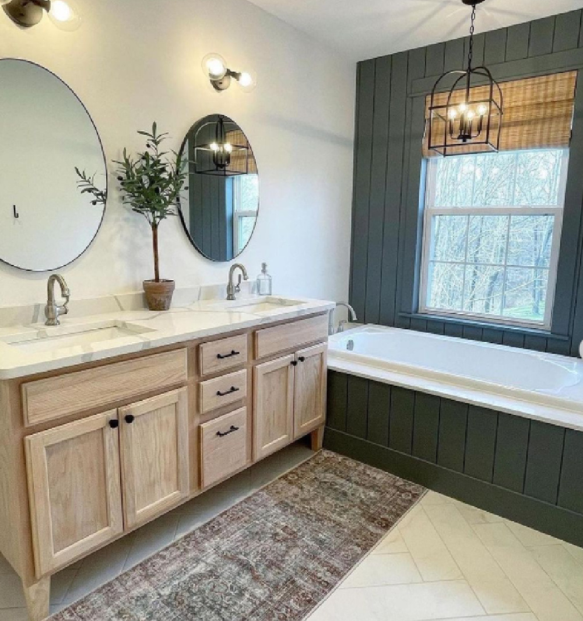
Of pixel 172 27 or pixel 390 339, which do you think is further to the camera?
pixel 390 339

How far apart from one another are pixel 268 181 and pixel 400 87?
1282 mm

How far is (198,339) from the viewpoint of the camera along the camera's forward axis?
1.88 meters

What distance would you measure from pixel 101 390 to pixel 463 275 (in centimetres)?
261

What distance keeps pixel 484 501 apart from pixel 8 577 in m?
1.98

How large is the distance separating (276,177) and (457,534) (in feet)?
7.15

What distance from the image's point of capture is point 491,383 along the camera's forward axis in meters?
2.27

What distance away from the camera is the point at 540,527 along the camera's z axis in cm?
202

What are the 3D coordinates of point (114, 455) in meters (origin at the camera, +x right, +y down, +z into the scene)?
(-0.61, 0.50, 1.62)

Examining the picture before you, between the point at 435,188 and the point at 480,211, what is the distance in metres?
0.37

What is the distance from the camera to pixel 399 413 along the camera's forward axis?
243 cm

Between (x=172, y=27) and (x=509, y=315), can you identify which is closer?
(x=172, y=27)

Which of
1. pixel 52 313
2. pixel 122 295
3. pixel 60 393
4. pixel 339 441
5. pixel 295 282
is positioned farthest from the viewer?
pixel 295 282

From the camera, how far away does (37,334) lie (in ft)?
5.79

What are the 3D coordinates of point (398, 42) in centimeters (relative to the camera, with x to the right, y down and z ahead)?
(71, -178, 310)

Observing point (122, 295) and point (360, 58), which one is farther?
point (360, 58)

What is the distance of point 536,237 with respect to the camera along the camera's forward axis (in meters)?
3.00

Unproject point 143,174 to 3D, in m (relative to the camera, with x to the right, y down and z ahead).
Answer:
(-0.66, -0.60, 2.08)

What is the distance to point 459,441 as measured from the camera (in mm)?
2238

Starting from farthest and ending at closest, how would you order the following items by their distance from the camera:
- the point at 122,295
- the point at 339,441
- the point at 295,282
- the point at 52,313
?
the point at 295,282
the point at 339,441
the point at 122,295
the point at 52,313

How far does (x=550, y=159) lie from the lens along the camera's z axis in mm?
2902

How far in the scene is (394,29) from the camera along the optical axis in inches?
114

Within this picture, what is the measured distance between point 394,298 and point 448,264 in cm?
45
